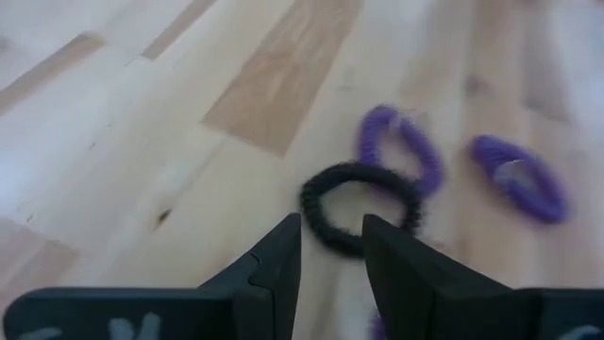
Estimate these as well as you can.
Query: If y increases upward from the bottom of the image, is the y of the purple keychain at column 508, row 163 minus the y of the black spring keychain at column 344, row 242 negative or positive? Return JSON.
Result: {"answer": "positive"}
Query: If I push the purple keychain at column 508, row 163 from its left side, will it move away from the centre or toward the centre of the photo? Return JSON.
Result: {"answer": "away from the centre"}
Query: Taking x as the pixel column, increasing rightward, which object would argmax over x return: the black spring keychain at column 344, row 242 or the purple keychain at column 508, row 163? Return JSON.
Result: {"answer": "the purple keychain"}
